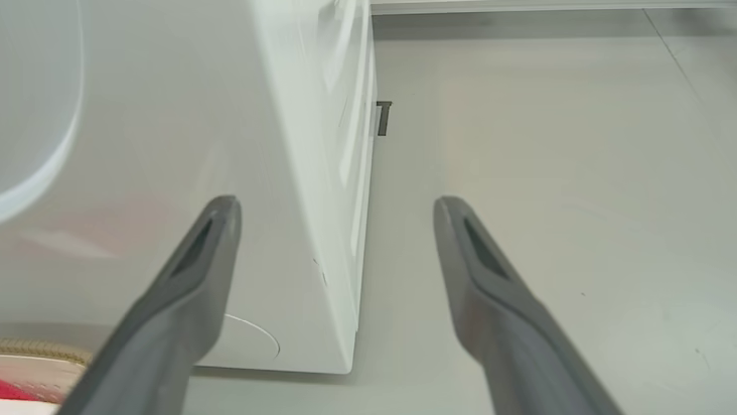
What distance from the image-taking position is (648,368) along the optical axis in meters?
0.452

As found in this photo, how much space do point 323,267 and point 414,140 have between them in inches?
14.80

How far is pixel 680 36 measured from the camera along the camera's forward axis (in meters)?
0.782

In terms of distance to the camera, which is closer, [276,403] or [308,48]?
[308,48]

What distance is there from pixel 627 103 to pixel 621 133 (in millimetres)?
68

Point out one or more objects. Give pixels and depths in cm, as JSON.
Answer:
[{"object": "washing machine", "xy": [156, 55], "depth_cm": 19.3}]

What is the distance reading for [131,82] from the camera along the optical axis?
20.4 cm

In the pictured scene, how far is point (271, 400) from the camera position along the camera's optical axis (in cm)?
44.0

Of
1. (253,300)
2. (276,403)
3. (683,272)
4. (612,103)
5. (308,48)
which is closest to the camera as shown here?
(308,48)

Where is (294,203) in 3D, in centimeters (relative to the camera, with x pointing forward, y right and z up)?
(26.1, -3.9, 0.2)

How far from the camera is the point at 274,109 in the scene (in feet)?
0.698

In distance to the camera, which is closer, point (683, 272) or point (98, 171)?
point (98, 171)

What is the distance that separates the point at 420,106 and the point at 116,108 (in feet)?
1.734

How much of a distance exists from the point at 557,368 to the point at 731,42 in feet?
2.961

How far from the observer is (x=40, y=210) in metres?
0.274

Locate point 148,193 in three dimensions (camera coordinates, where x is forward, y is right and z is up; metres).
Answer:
(0.259, -0.119, 0.007)

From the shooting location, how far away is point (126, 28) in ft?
0.602

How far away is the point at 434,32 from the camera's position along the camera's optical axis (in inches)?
32.34
